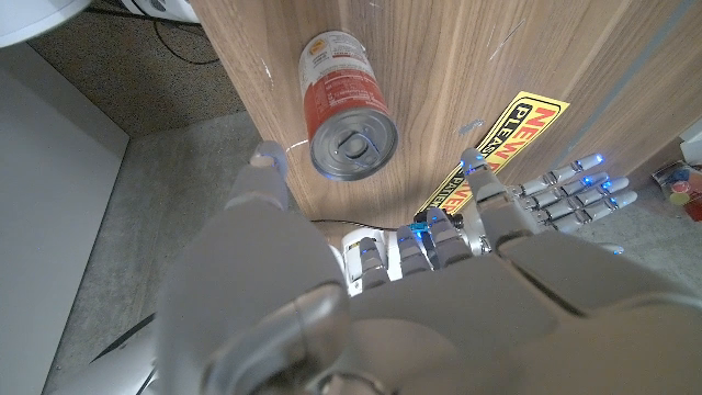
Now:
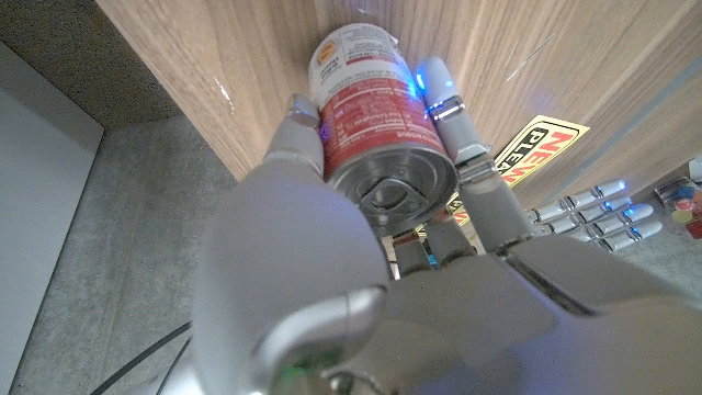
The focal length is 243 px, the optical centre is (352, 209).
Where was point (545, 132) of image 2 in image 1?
[530, 107]
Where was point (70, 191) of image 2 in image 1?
[101, 193]
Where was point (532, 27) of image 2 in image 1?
[505, 14]
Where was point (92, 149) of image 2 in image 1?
[119, 155]
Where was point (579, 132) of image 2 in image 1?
[561, 108]
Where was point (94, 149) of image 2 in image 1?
[121, 155]
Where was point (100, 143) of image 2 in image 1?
[126, 149]
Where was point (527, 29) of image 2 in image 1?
[501, 15]
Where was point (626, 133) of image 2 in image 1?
[605, 109]
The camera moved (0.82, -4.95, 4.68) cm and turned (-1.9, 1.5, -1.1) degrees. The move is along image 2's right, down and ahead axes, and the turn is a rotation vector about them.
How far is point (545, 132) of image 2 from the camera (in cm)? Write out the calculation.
Match in image 1: (530, 107)
Lens distortion: small, but non-square pixels can throw off triangulation
Depth by eye ≈ 28.3 cm
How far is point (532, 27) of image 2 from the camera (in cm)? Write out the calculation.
Match in image 1: (505, 14)
Lens distortion: small, but non-square pixels can throw off triangulation
Depth by eye ≈ 17.7 cm
